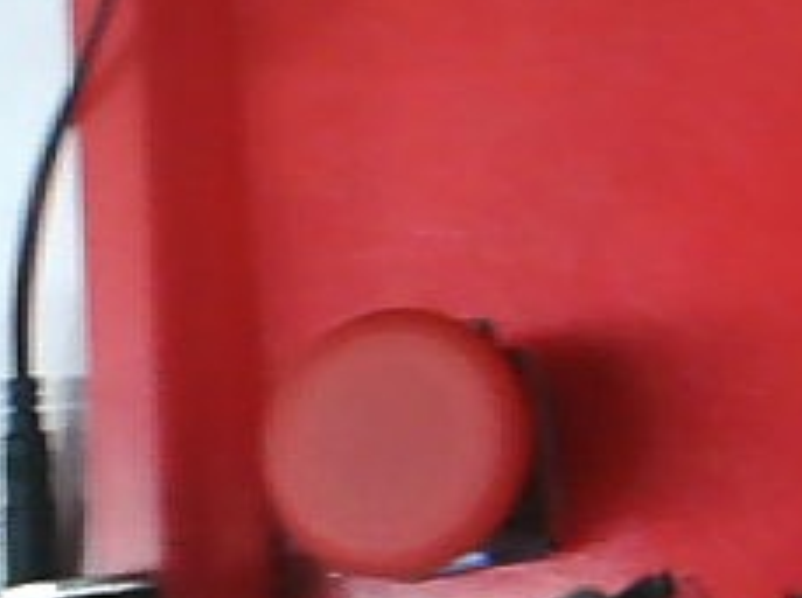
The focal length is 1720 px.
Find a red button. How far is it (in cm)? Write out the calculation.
Pixel: (401, 421)
Edges: (264, 442), (530, 442)
Size in pixels = 530 - 264 = 266 px
Actual size ≈ 3.8 cm
Depth = focal length · actual size / size in pixels = 1720 · 3.8 / 266 = 24.6 cm
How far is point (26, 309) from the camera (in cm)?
32.1
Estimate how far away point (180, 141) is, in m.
0.32
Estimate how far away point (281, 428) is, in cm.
24.8
